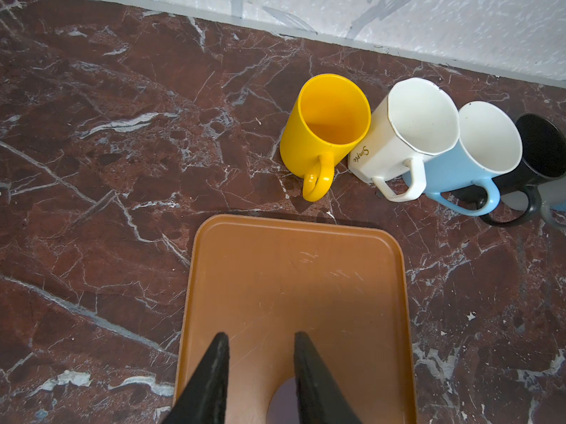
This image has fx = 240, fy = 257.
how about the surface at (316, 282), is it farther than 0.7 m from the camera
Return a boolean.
false
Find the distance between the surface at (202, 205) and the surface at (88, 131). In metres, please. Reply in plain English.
Roughly 0.173 m.
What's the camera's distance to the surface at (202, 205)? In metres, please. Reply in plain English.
Roughly 0.297 m from the viewpoint.
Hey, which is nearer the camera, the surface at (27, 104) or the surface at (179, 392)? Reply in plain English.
The surface at (179, 392) sits closer.
